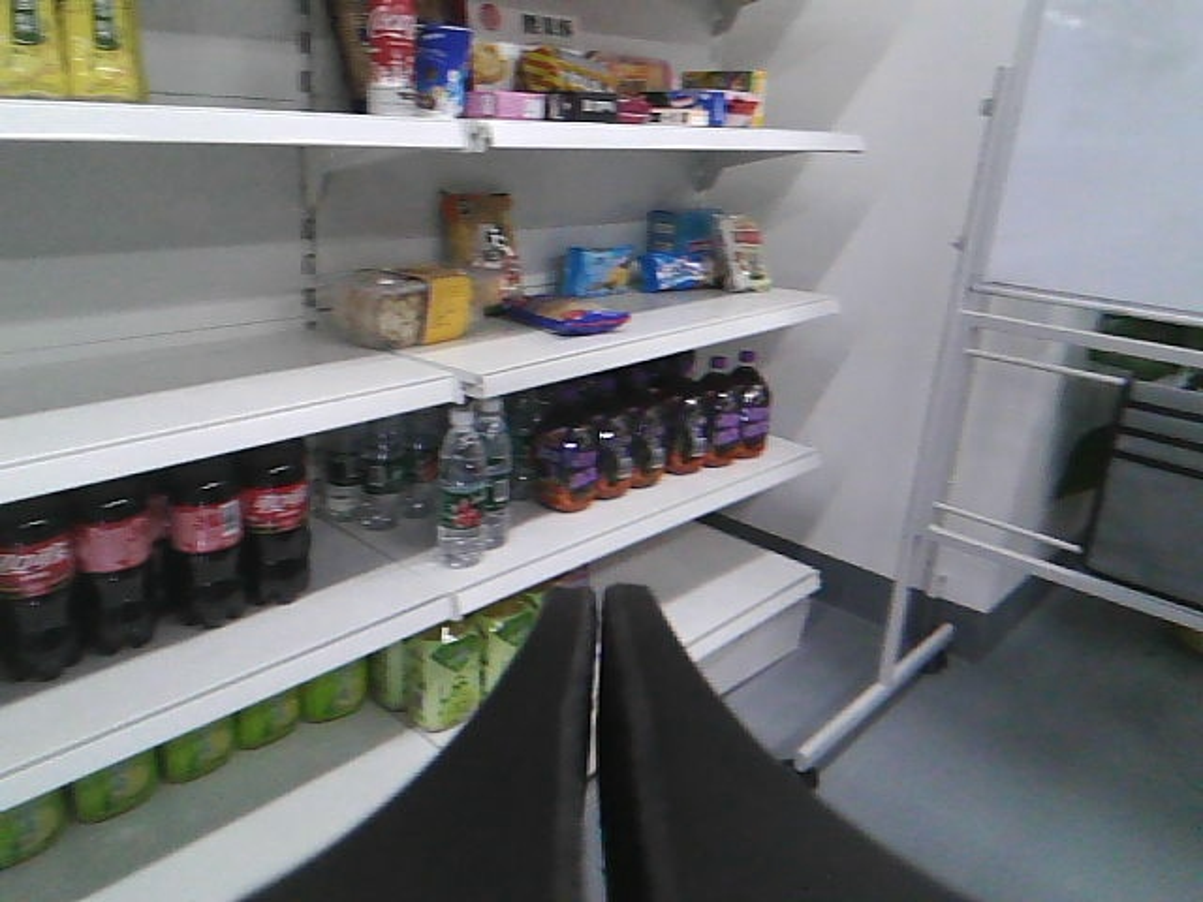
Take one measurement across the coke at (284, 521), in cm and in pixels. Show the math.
Physical span: about 7.2 cm
Endpoints: (245, 523), (307, 520)
Span in pixels = sqrt((307 - 245)^2 + (523 - 520)^2) = 62 px
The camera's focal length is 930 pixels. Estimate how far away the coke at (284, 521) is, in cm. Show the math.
Distance = focal length * physical span / span in pixels = 930 * 7.2 / 62 = 108.0 cm
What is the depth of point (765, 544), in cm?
218.2
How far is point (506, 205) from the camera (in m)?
1.498
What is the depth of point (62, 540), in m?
0.977
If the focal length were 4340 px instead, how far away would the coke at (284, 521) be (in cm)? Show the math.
Distance = focal length * physical span / span in pixels = 4340 * 7.2 / 62 = 504.0 cm
